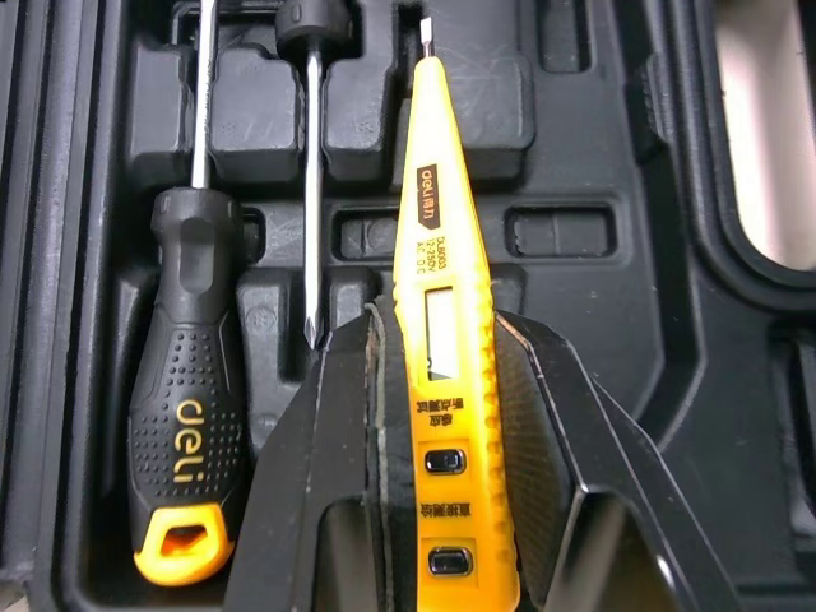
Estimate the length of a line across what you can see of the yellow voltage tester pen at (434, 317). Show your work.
Real size ≈ 1.8 cm
Endpoints: (398, 320), (494, 313)
Size in the image = √((494 - 398)² + (320 - 313)²) = 96 px
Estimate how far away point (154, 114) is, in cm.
12.0
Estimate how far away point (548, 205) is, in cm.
13.0
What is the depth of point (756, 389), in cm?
11.1
